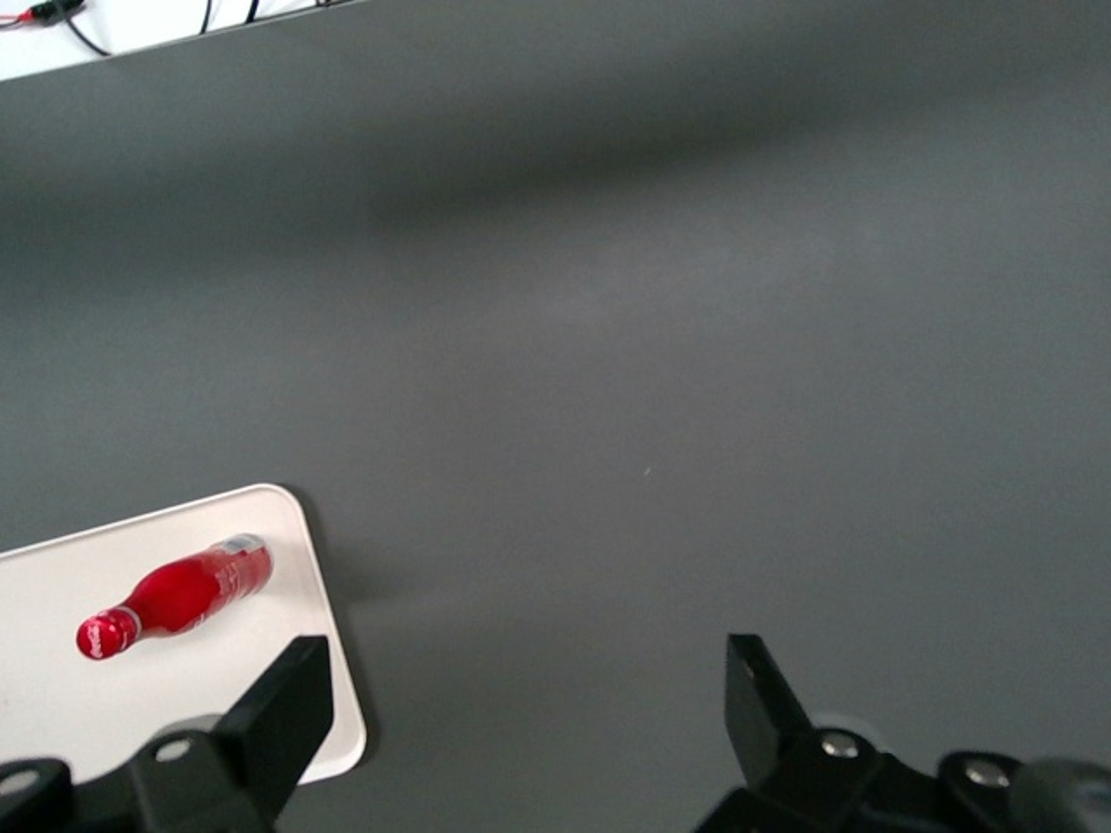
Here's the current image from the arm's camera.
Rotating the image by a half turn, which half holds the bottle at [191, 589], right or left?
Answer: right
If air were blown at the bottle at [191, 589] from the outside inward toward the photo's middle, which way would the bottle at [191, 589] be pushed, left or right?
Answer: right
